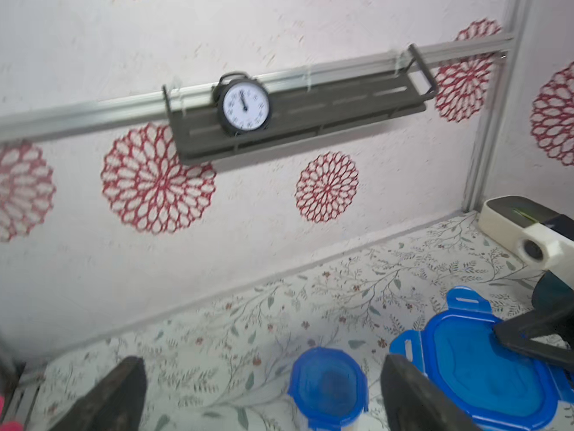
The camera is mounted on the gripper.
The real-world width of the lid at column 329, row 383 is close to 82 mm.
